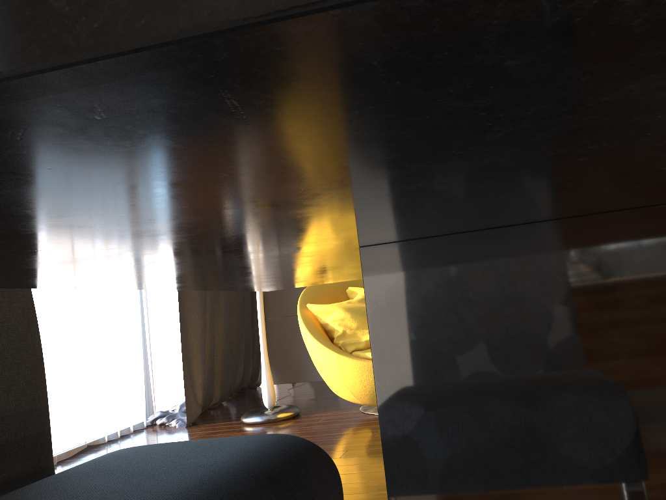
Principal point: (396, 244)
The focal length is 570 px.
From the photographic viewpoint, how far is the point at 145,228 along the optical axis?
353mm

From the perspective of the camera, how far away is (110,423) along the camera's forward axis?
3797mm

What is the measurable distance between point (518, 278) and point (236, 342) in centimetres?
509

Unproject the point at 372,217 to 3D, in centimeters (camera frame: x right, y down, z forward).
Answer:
(-2, -2, 42)

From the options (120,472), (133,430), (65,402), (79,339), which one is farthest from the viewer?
(133,430)

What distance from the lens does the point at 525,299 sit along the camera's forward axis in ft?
1.84

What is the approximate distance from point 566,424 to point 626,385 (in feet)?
0.22

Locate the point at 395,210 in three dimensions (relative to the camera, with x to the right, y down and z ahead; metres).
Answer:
(0.00, -0.02, 0.40)

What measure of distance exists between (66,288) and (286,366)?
5.57 metres

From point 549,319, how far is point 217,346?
4.79m

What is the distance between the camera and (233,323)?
5303 mm

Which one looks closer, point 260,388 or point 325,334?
point 325,334

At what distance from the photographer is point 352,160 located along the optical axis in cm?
25

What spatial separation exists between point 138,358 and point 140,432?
0.52 meters

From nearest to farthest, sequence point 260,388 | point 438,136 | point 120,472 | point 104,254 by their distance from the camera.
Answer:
point 438,136 → point 104,254 → point 120,472 → point 260,388

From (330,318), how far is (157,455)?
2.91m

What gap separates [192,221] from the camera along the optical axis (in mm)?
350

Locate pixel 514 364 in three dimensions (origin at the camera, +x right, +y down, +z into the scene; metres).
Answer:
(0.12, 0.12, 0.56)

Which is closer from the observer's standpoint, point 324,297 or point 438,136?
point 438,136

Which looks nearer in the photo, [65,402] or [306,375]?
[65,402]

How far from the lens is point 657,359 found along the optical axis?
0.53 meters

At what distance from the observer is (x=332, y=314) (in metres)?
3.70

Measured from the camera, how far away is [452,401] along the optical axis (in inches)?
22.2
